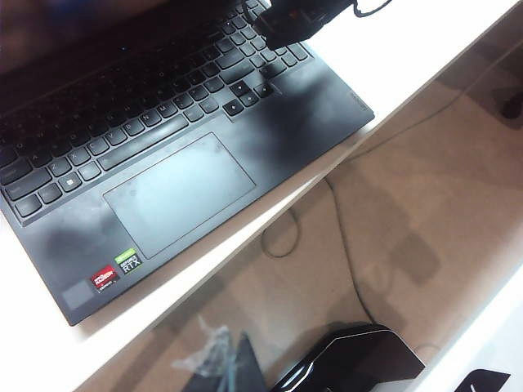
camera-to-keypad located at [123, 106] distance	379 millimeters
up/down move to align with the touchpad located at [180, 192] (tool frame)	86 millimeters down
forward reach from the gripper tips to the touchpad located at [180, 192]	243 millimeters
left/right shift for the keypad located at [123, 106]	141 millimeters to the left
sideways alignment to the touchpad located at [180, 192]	76 millimeters to the left
